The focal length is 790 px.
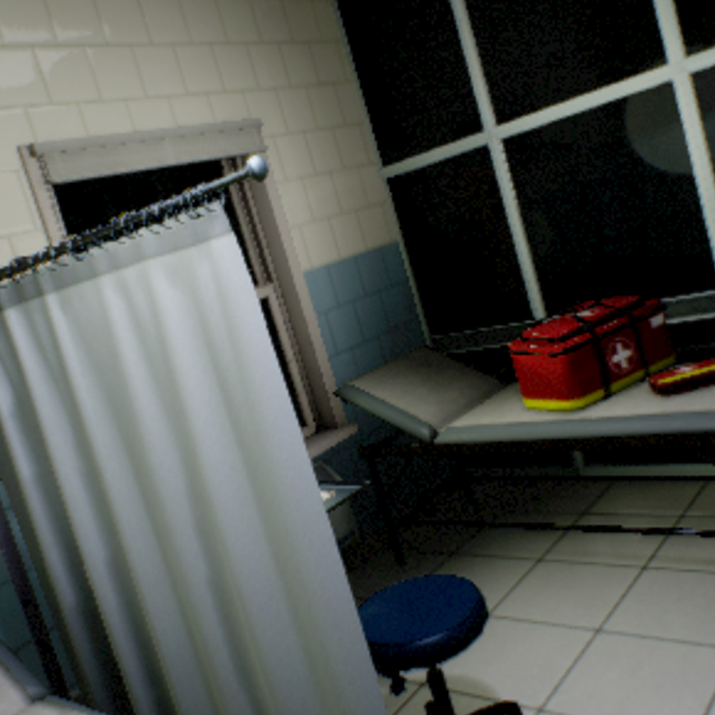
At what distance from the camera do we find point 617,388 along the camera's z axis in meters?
3.48

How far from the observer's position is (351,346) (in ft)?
14.7

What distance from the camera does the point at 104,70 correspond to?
347 cm

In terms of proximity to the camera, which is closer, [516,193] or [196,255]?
[196,255]

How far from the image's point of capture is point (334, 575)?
1.72 m

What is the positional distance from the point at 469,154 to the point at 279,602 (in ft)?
10.6

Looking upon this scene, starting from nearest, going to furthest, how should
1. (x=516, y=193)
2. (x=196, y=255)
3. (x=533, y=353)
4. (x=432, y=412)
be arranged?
(x=196, y=255)
(x=533, y=353)
(x=432, y=412)
(x=516, y=193)

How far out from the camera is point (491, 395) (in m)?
4.18

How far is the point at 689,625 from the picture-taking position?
9.81ft

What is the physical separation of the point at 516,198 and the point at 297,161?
48.3 inches

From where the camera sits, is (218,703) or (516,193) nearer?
(218,703)

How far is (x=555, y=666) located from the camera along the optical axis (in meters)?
2.96

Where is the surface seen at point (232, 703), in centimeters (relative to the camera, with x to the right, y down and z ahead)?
(-33, 90, 207)

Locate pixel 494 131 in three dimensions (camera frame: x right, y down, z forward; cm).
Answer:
(74, -123, 430)

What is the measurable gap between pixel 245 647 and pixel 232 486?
18.5 inches

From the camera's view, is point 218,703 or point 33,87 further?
point 33,87

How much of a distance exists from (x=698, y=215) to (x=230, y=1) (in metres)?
2.60

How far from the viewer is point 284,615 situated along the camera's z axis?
186cm

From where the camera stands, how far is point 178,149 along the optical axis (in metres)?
3.65

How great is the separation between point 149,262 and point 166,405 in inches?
14.2

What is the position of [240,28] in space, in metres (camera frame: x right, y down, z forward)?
(-0.63, -1.75, 4.11)

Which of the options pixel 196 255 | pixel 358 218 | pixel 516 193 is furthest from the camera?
pixel 358 218

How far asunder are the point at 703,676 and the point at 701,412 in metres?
0.91
